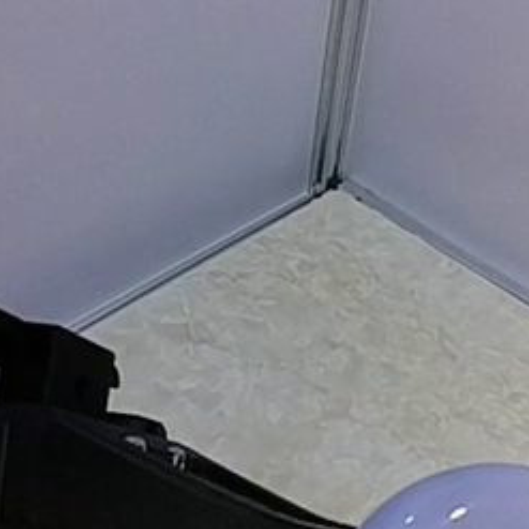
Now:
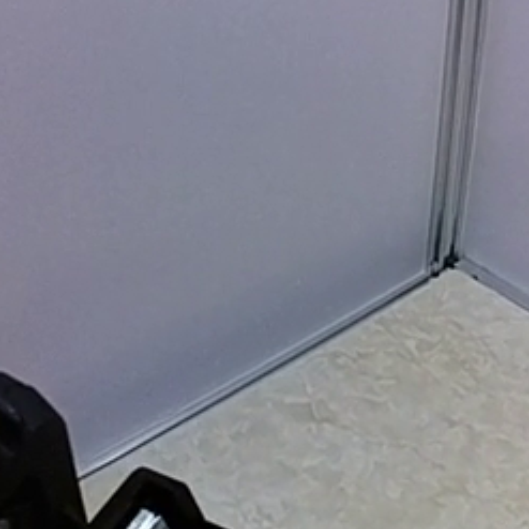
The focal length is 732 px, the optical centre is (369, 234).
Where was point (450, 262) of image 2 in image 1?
[333, 183]
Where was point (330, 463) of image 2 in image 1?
[209, 386]
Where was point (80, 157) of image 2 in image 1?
out of view
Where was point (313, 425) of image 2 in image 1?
[191, 346]
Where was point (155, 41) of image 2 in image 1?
out of view
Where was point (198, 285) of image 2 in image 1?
[72, 199]
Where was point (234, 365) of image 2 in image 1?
[110, 285]
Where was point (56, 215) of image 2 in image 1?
out of view
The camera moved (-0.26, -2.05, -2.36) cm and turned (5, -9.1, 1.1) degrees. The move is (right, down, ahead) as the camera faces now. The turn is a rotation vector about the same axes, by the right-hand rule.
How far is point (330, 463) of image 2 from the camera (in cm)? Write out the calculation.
Match in image 1: (209, 386)
Lens distortion: too large to triangulate
Depth by eye ≈ 65.6 cm
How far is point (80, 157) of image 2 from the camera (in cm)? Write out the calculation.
Match in image 1: out of view, so can't triangulate
Depth by eye ≈ 54.4 cm
